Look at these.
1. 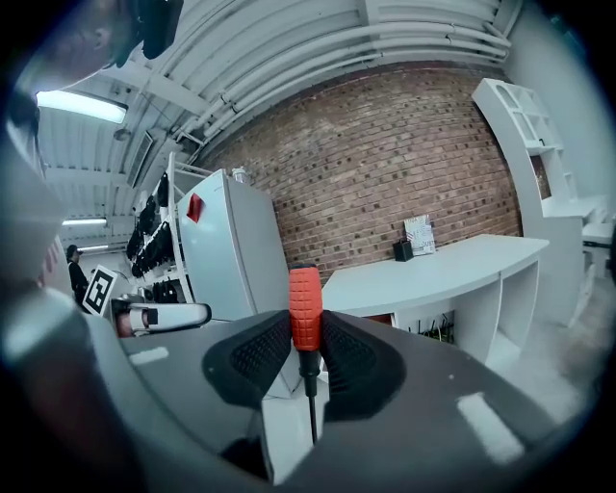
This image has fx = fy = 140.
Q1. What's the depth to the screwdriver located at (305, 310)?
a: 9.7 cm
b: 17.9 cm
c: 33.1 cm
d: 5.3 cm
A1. a: 9.7 cm

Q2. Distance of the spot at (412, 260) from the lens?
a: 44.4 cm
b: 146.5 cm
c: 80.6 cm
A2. c: 80.6 cm

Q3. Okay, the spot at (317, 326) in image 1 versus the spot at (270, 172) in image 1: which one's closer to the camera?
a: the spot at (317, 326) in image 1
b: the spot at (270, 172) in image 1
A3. a: the spot at (317, 326) in image 1

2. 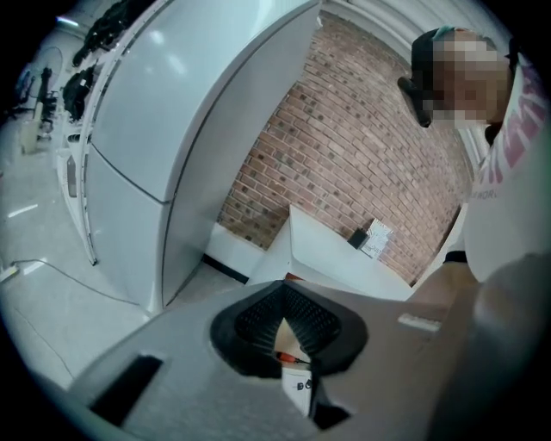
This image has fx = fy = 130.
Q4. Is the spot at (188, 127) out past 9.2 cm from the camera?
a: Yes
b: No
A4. a: Yes

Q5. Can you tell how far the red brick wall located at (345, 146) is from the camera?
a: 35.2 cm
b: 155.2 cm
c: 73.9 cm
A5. c: 73.9 cm

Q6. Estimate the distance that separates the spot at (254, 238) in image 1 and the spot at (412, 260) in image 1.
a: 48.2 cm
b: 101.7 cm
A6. b: 101.7 cm

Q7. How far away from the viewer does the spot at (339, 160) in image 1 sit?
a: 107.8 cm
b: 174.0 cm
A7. a: 107.8 cm

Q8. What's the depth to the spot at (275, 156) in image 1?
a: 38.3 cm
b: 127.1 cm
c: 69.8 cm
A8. b: 127.1 cm

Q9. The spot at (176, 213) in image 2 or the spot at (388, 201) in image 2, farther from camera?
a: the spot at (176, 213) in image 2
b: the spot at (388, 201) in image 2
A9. b: the spot at (388, 201) in image 2

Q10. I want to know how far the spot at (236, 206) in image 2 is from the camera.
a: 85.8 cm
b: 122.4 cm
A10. a: 85.8 cm

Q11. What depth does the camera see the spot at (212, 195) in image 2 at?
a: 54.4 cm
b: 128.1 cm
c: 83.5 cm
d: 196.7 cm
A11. a: 54.4 cm

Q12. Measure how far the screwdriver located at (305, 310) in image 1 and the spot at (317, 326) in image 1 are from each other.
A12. 1.6 cm

